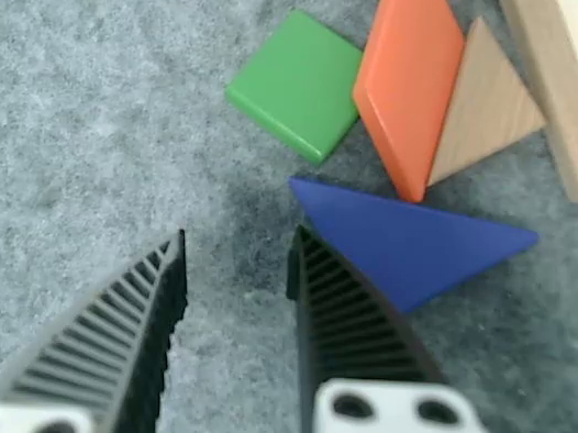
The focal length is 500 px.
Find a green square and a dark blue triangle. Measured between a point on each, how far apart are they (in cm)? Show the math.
Green square: pixel (300, 86), depth ≈ 13.2 cm
Dark blue triangle: pixel (407, 239), depth ≈ 12.2 cm
Offset across the image ≈ 4.6 cm
Depth offset = 13.2 − 12.2 = 1.0 cm
Total distance = √(offset across the image² + depth offset²) = √(4.6² + 1.0²) = 4.7 cm
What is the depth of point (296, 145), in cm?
13.2
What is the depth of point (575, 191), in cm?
12.3
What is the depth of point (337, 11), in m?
0.145
